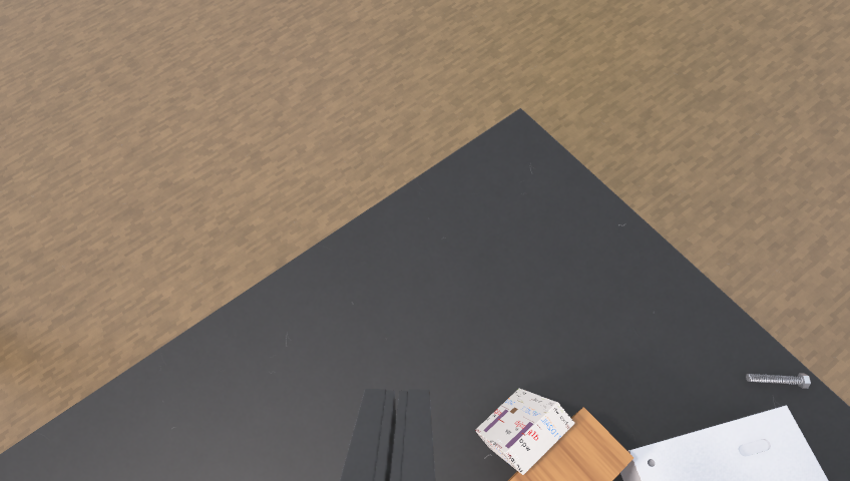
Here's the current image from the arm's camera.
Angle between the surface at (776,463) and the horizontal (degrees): 0
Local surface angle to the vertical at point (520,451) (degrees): 67
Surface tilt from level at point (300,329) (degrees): 0
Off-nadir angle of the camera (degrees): 27
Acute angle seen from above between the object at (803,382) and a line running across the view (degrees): 5
